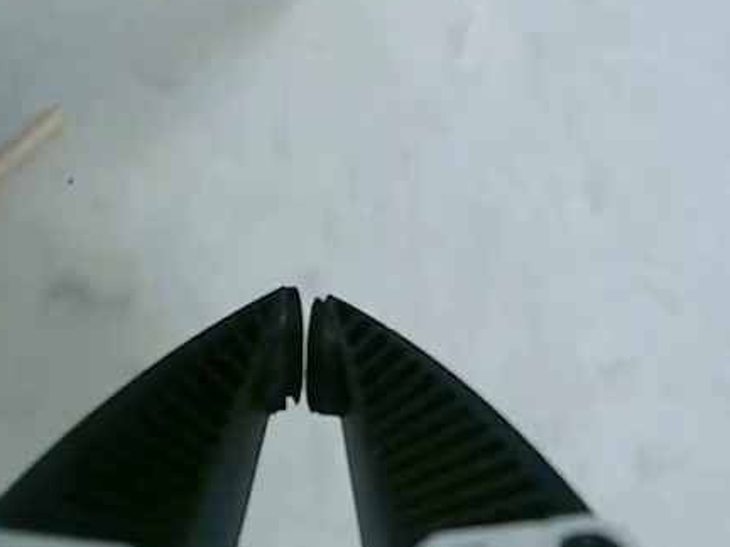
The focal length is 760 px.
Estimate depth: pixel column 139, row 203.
9.3 in
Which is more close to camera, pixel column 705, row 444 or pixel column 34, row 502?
pixel column 34, row 502
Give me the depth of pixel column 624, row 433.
8.6 in
